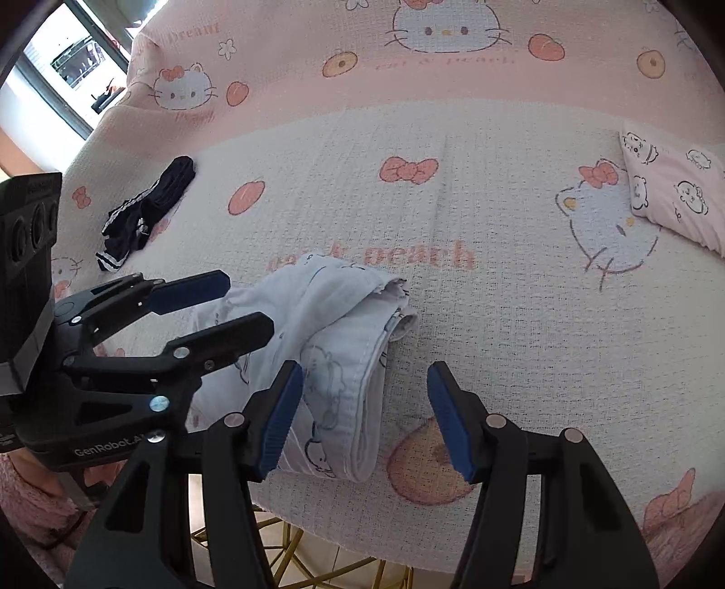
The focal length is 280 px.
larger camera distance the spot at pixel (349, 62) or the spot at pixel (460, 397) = The spot at pixel (349, 62)
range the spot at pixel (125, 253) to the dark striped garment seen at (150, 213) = 3.8 in
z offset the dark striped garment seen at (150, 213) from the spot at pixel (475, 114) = 5.2 in
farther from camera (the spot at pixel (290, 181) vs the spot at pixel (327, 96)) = The spot at pixel (327, 96)
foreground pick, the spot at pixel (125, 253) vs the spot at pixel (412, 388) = The spot at pixel (412, 388)
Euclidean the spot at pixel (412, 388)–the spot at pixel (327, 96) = 16.8 in
